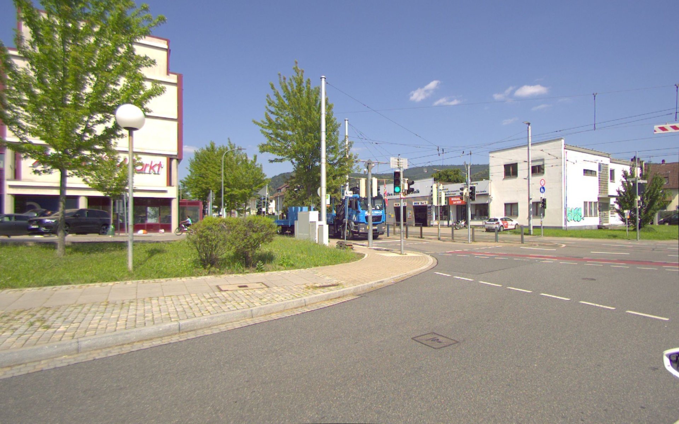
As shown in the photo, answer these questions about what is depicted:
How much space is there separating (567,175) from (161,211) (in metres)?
41.5

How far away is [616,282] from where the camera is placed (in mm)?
7988

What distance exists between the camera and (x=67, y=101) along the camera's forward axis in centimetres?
771

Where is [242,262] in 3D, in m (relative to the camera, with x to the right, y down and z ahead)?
(-2.53, 1.16, 8.79)

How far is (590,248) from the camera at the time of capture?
54.1 ft

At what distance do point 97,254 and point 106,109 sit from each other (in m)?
3.66

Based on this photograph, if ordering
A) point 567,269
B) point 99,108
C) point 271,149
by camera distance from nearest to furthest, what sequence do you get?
point 99,108, point 567,269, point 271,149

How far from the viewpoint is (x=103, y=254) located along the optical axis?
8727 millimetres

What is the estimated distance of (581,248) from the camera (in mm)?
16305

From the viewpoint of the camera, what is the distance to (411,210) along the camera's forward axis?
5253cm

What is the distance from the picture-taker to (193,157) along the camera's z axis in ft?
181

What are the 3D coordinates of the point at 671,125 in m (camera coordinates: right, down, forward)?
(10.46, -2.72, 11.06)

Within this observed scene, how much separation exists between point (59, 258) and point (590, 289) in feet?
38.4

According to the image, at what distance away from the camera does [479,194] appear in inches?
1667

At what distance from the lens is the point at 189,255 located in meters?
9.10

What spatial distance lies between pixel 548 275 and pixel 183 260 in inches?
357

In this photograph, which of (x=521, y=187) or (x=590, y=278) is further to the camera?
(x=521, y=187)

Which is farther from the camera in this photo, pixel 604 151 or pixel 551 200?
pixel 604 151

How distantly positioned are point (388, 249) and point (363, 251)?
1522mm

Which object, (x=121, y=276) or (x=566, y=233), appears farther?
(x=566, y=233)

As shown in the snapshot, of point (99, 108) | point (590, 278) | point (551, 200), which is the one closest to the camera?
point (590, 278)

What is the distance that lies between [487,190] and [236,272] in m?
39.0

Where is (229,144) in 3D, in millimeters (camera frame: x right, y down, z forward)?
(-13651, -8146, 42179)
